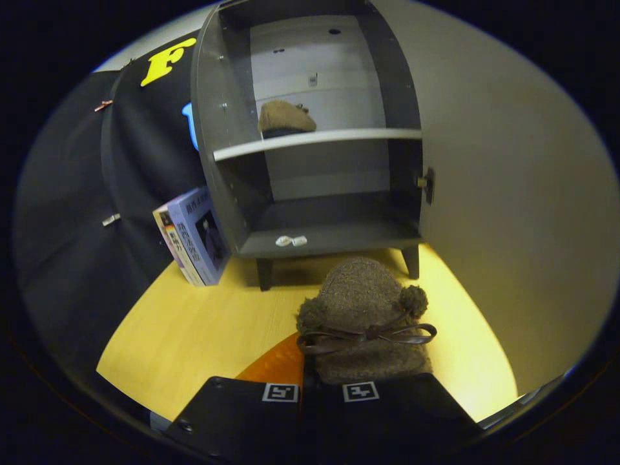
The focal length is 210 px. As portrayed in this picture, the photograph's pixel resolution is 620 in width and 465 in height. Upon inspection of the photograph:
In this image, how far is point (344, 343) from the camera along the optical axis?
0.097 m

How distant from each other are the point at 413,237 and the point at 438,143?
163mm

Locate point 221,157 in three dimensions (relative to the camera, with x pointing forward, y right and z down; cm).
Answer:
(30.0, -14.2, -13.8)

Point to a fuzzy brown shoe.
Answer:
(363, 310)

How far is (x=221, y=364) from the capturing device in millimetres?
244

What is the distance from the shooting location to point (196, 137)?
26.9 cm

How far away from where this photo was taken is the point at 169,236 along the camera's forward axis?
1.282 ft

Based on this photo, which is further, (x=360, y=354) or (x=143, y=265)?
(x=143, y=265)

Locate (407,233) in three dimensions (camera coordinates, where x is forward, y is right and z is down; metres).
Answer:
(0.309, 0.154, 0.001)

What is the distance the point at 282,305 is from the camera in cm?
35.1

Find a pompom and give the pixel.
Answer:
(414, 298)

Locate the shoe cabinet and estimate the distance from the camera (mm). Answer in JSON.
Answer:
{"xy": [316, 239], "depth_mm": 343}

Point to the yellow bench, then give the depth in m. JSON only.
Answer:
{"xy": [187, 336], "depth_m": 0.301}

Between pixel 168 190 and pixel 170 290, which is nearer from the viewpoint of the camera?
pixel 170 290

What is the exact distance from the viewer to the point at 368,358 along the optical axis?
8.5cm

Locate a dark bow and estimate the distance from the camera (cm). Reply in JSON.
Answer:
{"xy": [367, 336], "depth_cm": 9.9}

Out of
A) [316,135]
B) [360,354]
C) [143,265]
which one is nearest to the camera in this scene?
[360,354]

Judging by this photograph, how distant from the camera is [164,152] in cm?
60.7

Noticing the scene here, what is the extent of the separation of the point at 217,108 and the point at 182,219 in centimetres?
26.0

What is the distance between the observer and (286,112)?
31.0cm

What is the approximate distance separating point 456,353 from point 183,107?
1042mm
